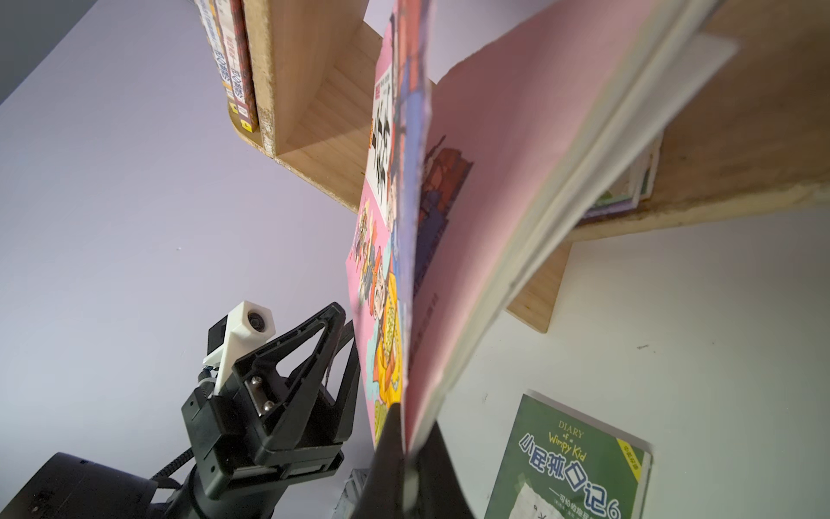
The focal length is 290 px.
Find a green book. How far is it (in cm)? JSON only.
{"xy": [575, 467], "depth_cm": 30.0}
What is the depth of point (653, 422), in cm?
26.8
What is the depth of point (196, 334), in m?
0.617
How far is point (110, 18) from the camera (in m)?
0.608
